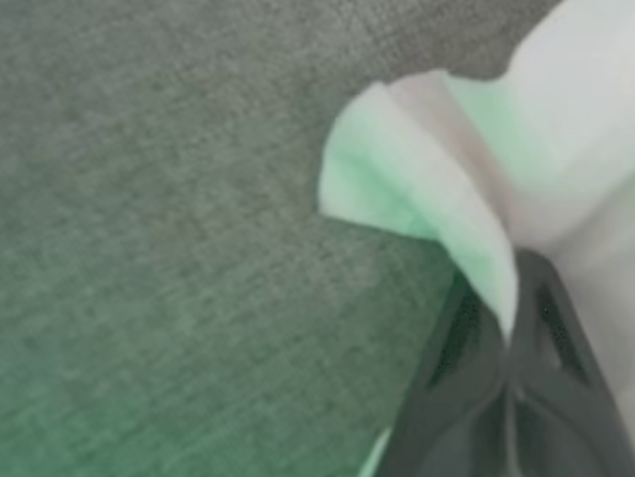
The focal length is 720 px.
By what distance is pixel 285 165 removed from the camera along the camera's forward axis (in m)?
0.108

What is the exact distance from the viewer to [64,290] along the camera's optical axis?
0.108 metres

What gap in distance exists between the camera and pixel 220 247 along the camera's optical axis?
108 mm

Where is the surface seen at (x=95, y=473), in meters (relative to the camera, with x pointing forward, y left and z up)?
(0.108, 0.028, -0.030)

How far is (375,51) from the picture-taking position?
0.358 ft

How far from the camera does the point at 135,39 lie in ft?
0.359

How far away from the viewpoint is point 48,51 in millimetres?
110

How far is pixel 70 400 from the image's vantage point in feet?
0.353

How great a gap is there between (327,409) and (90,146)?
5.0 centimetres

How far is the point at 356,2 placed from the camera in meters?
0.110

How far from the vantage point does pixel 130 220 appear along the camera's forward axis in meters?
0.108

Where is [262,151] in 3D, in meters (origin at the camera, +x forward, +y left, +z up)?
(0.108, 0.008, 0.013)

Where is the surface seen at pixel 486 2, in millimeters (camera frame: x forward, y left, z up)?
(110, -27, 39)

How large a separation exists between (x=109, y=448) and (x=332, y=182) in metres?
0.045

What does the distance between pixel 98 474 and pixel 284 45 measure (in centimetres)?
6.4
